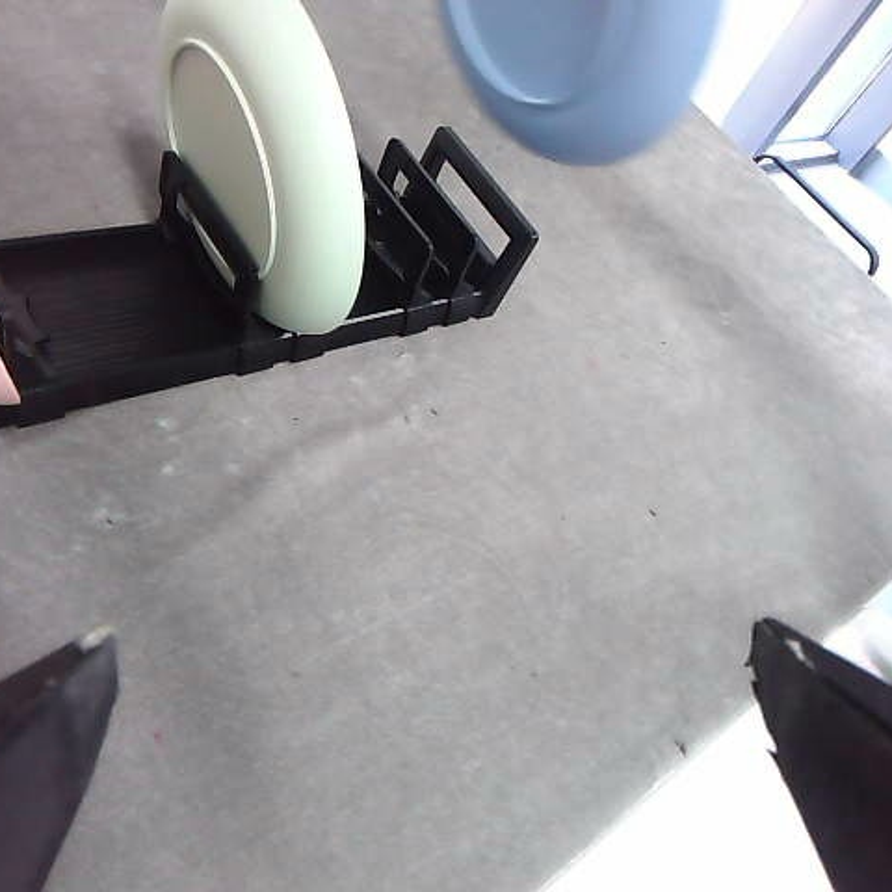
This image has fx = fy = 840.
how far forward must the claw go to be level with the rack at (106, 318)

15.0 in

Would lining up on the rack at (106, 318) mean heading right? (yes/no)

no

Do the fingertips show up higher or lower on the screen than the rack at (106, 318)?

lower

